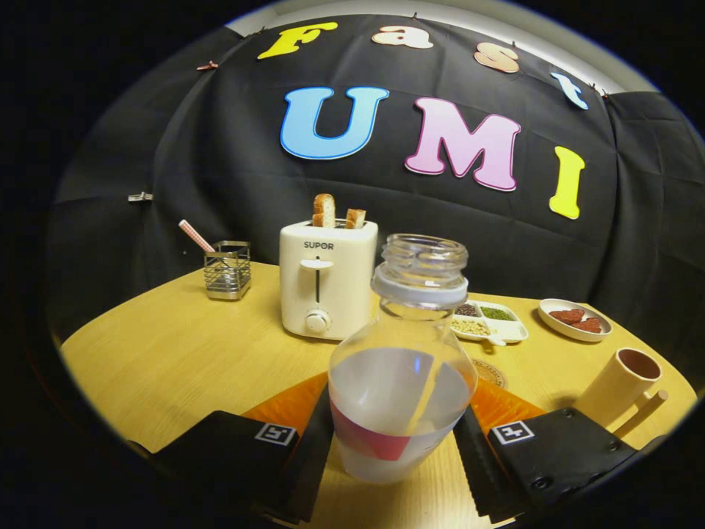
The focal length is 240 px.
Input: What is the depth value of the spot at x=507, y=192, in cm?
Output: 58.3 centimetres from the camera.
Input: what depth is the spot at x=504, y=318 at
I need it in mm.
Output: About 371 millimetres.
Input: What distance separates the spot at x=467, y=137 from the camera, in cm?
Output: Roughly 55.5 centimetres from the viewpoint.
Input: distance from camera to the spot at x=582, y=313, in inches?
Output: It's 14.3 inches away.
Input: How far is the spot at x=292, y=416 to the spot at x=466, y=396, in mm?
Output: That's roughly 76 millimetres.
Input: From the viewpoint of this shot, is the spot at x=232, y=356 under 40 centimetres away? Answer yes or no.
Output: yes
